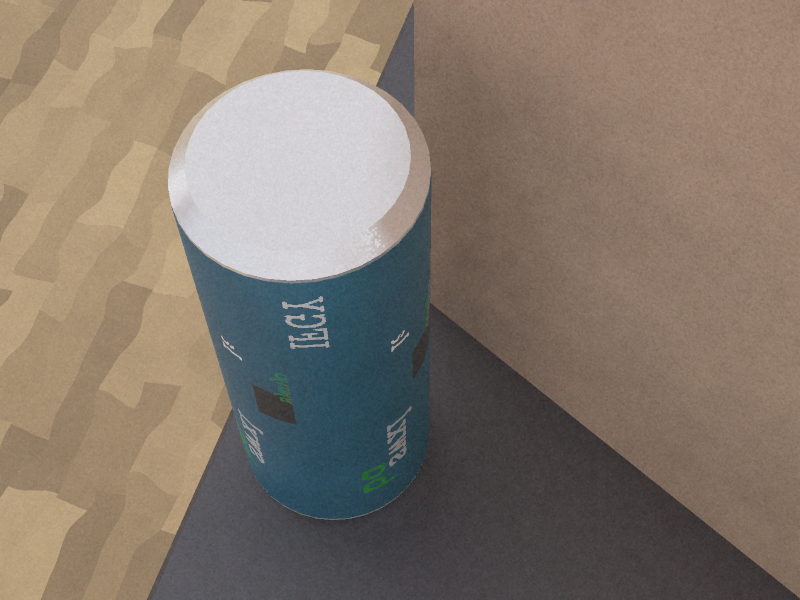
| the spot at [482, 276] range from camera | 13.5 inches |
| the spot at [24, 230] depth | 45.9 inches |
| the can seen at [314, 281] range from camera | 9.2 inches |
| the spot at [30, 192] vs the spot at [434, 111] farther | the spot at [30, 192] |
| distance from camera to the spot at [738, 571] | 13.2 inches |
